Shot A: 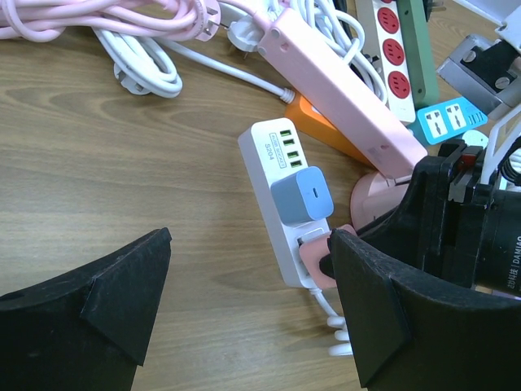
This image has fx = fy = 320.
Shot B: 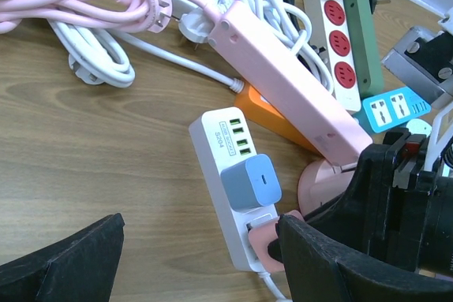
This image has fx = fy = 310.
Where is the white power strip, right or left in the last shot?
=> right
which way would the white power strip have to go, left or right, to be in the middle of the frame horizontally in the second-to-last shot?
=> left
